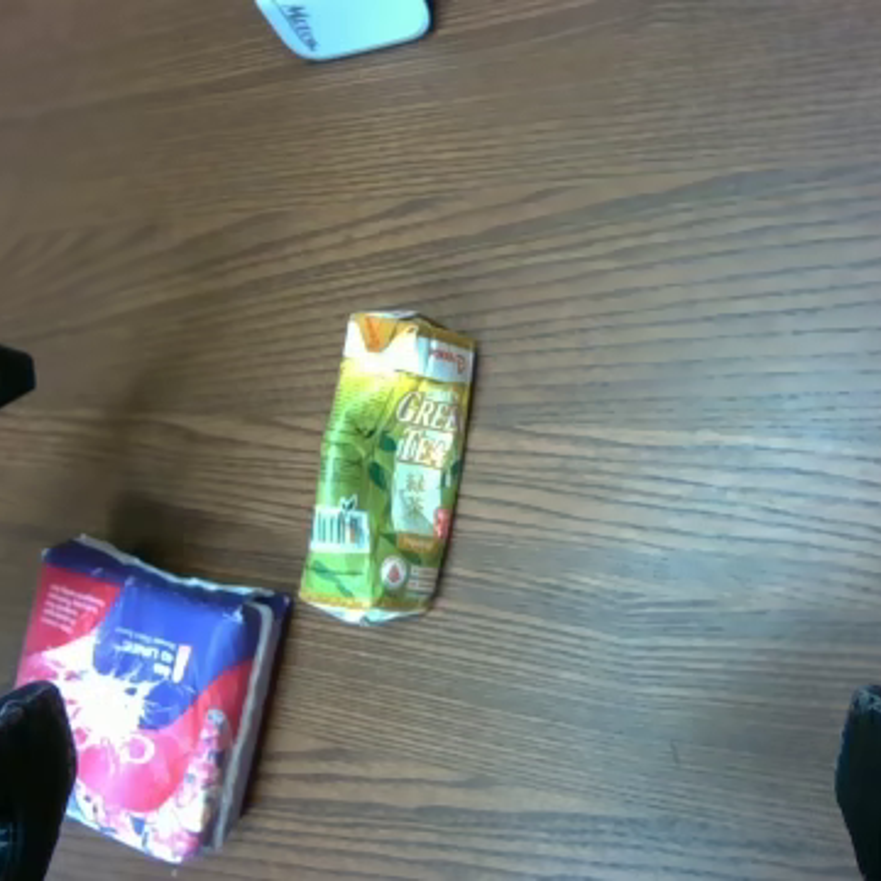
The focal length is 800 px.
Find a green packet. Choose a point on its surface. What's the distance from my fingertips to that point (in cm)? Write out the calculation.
Where the fingertips would meet: at (448, 728), depth ≈ 9.5 cm
Green packet: at (390, 478), depth ≈ 35.5 cm
Ahead = object depth - fingertip depth = 35.5 - 9.5 = 26.0 cm
Right of the fingertips ≈ -2.7 cm
Down from the fingertips ≈ -1.6 cm
Total distance = √(ahead² + right² + down²) = √(26.0² + (-2.7)² + (-1.6)²) = 26.2 cm
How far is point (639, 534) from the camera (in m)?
0.353
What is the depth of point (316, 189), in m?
0.449
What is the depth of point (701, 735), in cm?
33.0
